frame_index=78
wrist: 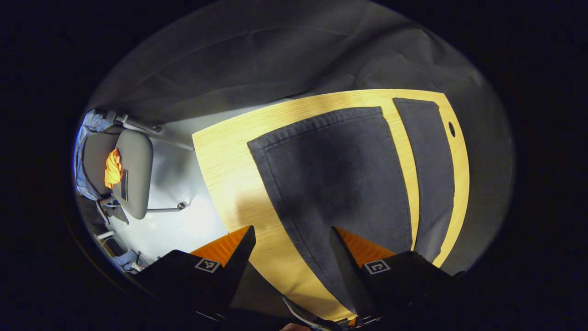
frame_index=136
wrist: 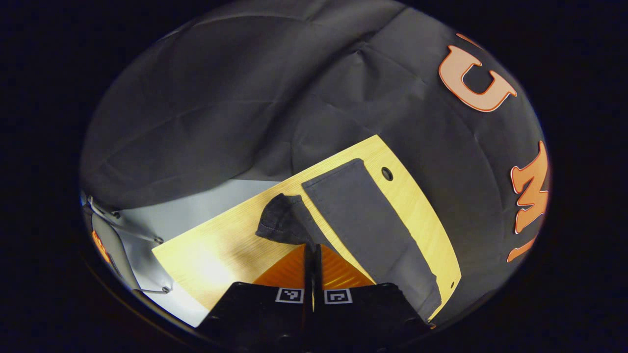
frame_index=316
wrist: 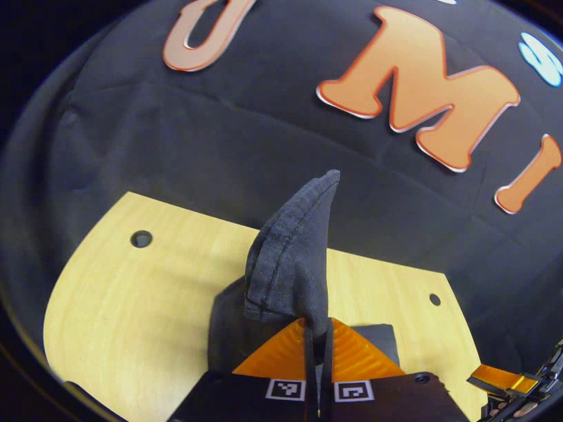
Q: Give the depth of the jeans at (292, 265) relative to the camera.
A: The camera is 0.137m from the jeans at (292, 265).
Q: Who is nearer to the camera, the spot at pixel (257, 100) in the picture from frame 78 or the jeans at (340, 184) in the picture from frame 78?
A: The jeans at (340, 184) in the picture from frame 78 is the nearer one.
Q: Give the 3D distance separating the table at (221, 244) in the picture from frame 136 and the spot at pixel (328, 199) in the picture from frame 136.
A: They're about 0.250m apart.
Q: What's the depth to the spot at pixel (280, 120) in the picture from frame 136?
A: The camera is 0.698m from the spot at pixel (280, 120) in the picture from frame 136.
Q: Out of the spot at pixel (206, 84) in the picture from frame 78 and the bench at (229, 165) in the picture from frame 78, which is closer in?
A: Going with the bench at (229, 165) in the picture from frame 78.
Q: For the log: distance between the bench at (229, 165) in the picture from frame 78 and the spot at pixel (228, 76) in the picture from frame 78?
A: approx 0.650m
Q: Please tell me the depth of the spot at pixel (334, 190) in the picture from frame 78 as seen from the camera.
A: It's 0.194m away.
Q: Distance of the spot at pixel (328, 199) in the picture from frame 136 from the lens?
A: It's roughly 0.353m from the lens.
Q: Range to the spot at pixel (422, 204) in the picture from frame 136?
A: Close to 0.518m.
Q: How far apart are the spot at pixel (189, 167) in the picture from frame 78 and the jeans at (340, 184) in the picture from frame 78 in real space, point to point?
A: 1.192m
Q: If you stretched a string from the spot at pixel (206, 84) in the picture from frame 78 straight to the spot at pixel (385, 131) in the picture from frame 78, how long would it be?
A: Approximately 0.810m.
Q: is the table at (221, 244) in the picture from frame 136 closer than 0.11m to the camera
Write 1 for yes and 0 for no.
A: 0
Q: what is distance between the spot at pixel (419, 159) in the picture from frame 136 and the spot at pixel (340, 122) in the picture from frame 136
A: They're about 0.417m apart.
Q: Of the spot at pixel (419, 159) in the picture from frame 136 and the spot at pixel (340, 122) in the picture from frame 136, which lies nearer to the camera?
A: The spot at pixel (419, 159) in the picture from frame 136, I think.
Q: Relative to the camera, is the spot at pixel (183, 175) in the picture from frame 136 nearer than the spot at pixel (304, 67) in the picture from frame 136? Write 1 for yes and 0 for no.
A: 0
